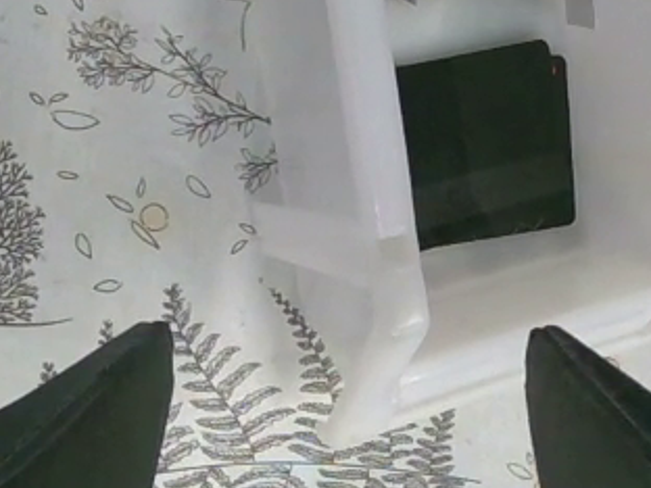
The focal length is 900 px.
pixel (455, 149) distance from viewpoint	0.262 m.
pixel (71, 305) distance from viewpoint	0.232 m.
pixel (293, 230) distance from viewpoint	0.223 m.
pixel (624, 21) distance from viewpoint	0.261 m.
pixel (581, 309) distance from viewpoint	0.240 m.
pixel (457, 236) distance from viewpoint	0.266 m.
